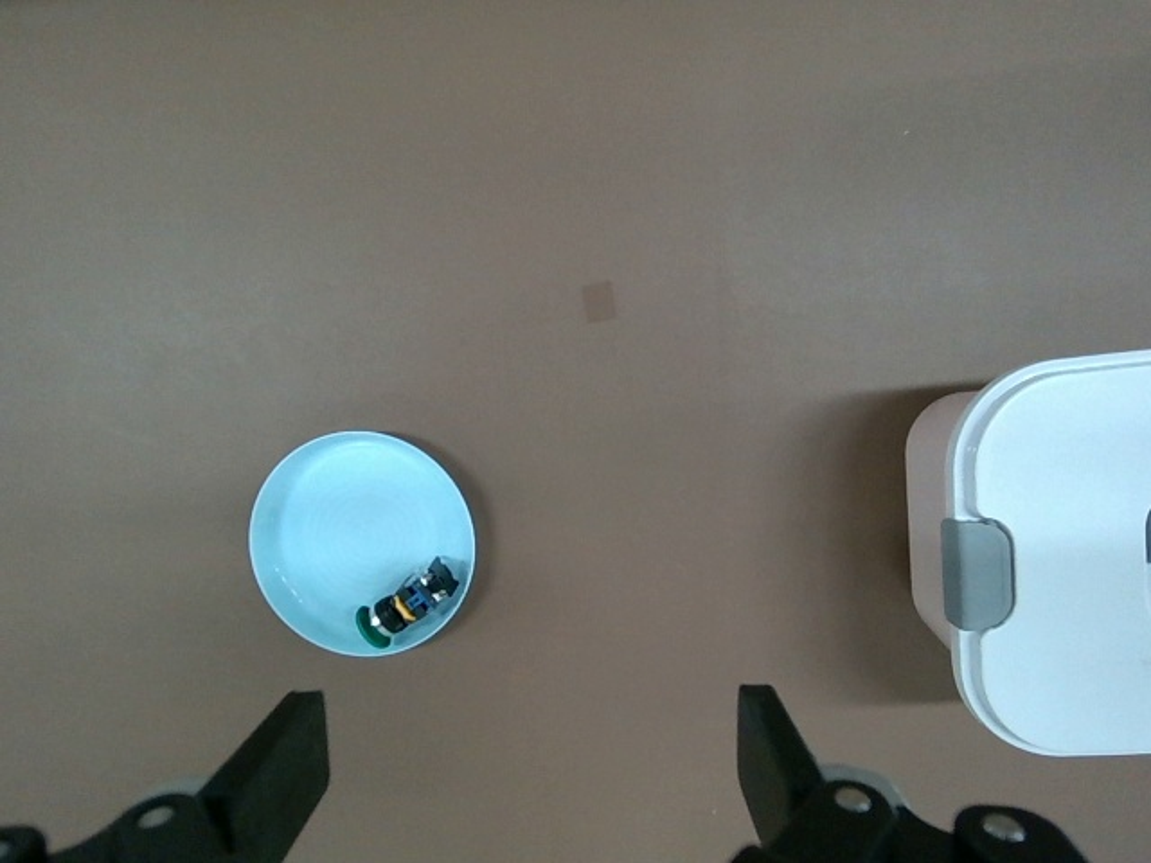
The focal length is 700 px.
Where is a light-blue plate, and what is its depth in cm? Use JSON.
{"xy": [356, 511], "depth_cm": 57.3}
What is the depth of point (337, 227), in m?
0.553
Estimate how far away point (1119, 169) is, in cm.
51.7
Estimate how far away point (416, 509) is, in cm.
56.9
